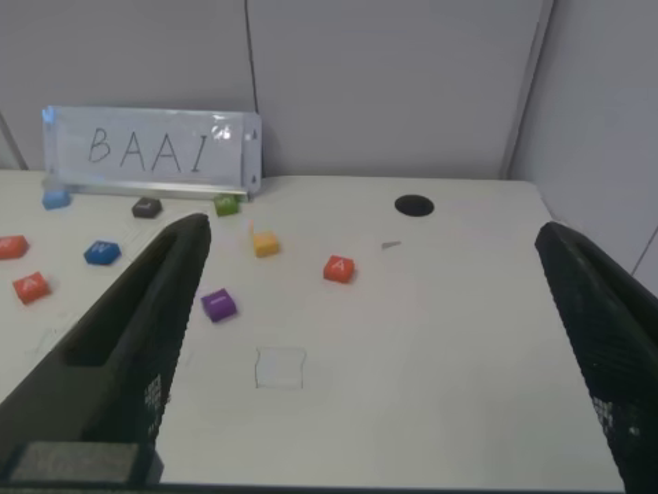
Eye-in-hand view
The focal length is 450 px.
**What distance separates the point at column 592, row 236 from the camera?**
~55.5 centimetres.

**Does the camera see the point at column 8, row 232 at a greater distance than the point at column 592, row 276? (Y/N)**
Y.

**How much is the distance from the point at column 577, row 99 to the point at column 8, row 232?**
~80.0 centimetres.

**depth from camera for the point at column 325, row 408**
~41.0 centimetres.

